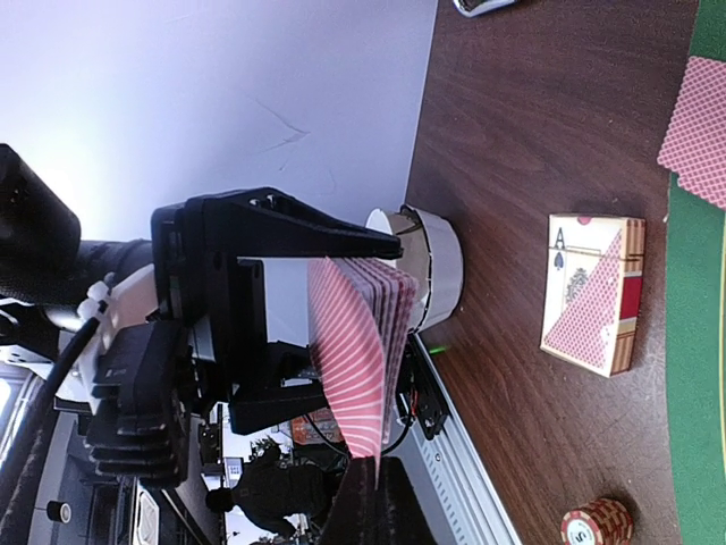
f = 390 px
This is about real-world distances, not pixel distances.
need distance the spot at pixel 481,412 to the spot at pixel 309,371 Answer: Roughly 0.225 metres.
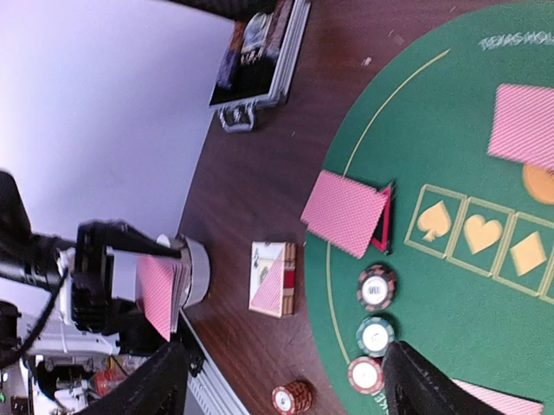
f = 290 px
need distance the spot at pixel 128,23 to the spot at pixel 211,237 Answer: Roughly 0.476 metres.
